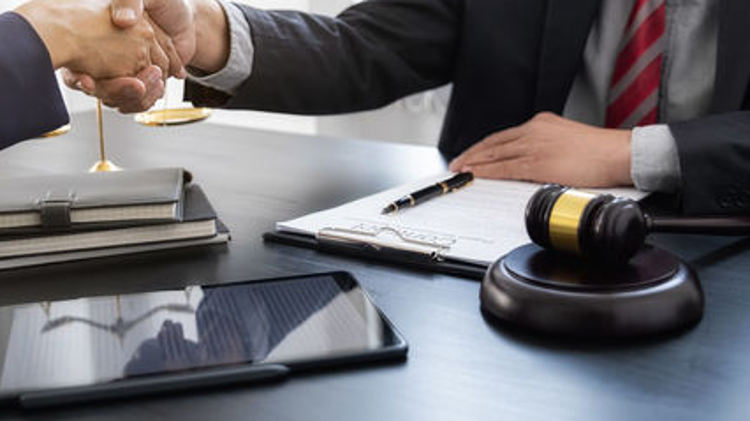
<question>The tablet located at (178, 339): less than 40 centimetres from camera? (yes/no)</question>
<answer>No</answer>
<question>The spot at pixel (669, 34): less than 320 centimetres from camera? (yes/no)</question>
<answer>Yes</answer>
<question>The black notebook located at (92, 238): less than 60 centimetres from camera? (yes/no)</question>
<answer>No</answer>
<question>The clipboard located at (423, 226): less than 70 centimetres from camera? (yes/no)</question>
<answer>No</answer>
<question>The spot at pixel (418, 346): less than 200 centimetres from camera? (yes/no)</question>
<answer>Yes</answer>
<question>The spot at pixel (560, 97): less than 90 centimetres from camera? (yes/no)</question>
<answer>No</answer>
